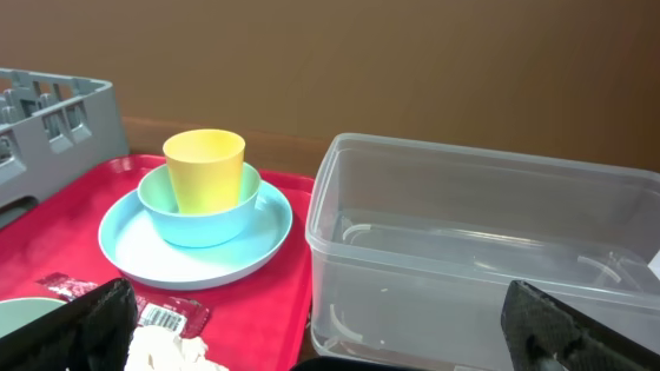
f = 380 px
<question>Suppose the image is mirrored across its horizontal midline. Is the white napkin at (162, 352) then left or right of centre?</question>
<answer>Left</answer>
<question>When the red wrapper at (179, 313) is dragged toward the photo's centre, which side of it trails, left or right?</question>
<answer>Left</answer>
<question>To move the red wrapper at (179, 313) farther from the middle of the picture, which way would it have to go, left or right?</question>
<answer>Left</answer>
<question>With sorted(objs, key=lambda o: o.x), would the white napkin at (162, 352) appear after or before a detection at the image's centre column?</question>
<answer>Before</answer>
